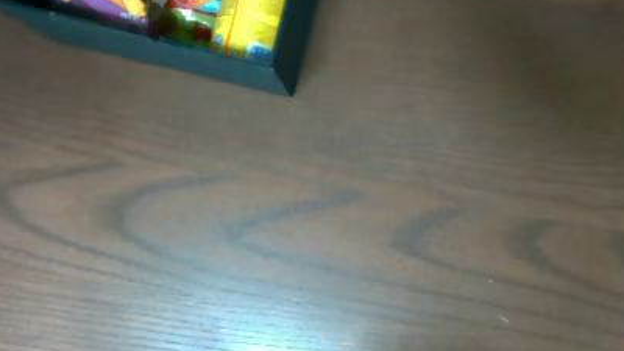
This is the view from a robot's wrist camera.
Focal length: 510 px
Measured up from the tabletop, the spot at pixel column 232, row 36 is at 50 mm.
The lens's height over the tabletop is 409 mm.
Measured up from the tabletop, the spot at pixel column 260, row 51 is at 49 mm.
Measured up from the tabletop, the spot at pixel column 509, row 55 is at 0 mm.
